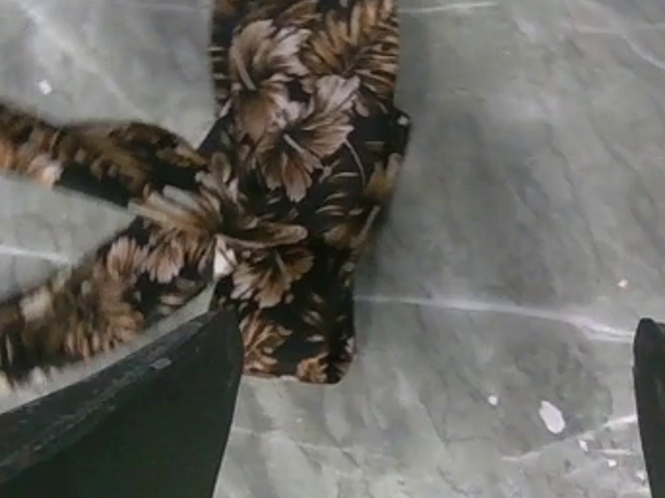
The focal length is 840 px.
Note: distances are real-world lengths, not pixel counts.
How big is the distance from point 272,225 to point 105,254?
0.063 meters

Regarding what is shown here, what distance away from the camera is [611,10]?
0.652 ft

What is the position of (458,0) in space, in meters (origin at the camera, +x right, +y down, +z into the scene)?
(0.033, -0.064, 0.213)

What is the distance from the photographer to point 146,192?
212mm

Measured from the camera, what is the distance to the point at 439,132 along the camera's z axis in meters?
0.215

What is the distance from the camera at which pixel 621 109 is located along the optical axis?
0.198 m

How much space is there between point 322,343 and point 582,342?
6.5 centimetres

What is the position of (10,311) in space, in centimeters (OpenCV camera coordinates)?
(-9.1, 1.8, 25.9)

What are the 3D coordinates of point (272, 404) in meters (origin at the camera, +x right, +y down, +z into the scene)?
(-0.015, 0.042, 0.233)

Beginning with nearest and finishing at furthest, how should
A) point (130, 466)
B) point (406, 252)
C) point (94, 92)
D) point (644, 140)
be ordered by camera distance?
point (130, 466) < point (644, 140) < point (406, 252) < point (94, 92)

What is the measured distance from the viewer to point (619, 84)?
7.80 inches

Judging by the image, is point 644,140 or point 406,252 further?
point 406,252

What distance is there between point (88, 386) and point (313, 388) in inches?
4.72

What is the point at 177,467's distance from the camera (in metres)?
0.125

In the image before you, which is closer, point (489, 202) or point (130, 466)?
point (130, 466)

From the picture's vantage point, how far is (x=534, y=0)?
0.675 ft

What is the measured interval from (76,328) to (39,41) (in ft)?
0.277

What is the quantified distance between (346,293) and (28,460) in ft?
0.427

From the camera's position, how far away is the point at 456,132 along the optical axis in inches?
8.41

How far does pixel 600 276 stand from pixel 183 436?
116mm

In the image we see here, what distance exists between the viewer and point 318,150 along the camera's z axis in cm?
19.9

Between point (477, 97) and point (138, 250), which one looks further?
point (138, 250)

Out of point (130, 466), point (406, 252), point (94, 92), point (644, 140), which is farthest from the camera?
point (94, 92)
